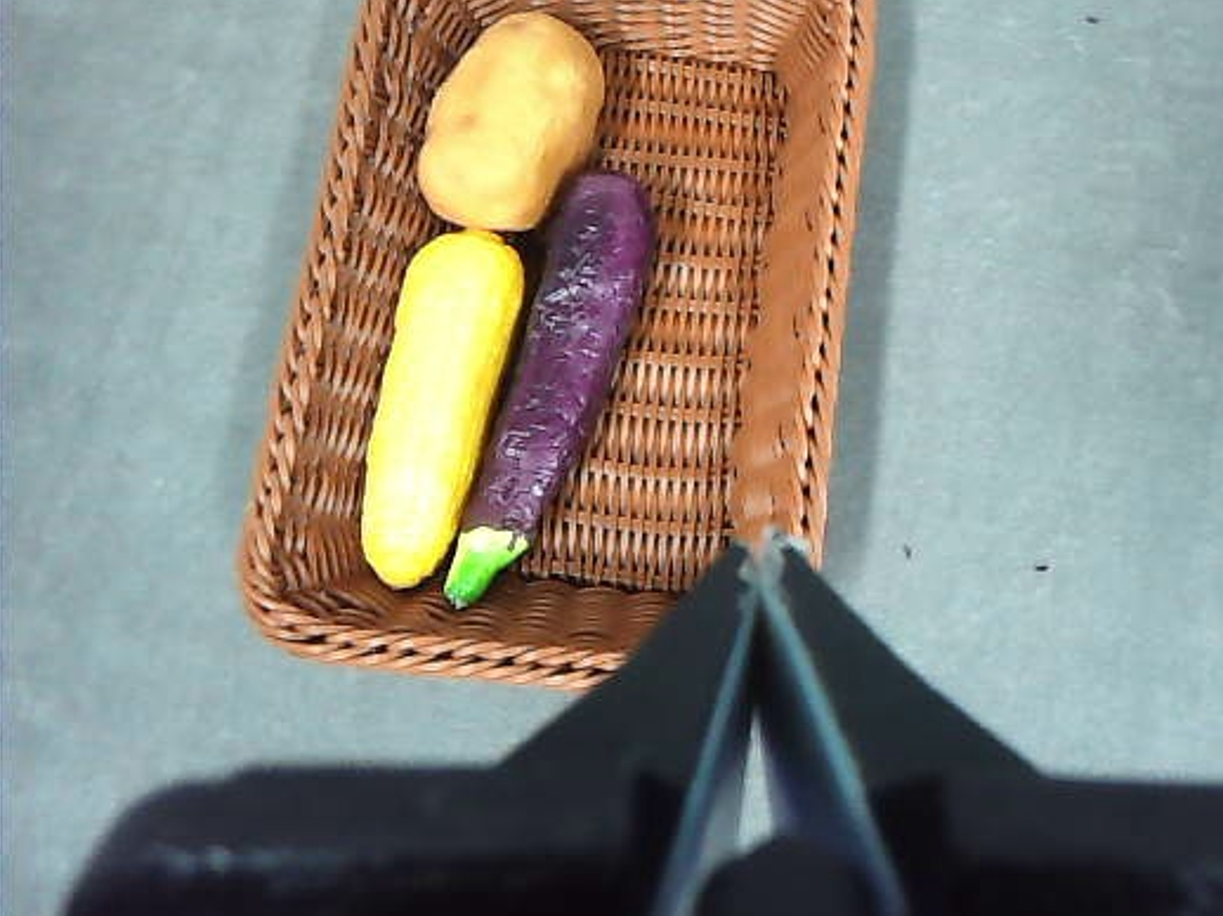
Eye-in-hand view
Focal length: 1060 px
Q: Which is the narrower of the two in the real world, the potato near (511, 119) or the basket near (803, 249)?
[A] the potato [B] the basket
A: A
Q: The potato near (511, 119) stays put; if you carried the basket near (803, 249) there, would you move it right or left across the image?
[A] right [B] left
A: B
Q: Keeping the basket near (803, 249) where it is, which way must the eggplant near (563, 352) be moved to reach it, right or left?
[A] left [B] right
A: B
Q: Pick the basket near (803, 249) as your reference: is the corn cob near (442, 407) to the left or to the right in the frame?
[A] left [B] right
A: A
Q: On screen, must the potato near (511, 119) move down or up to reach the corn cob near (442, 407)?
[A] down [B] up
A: A
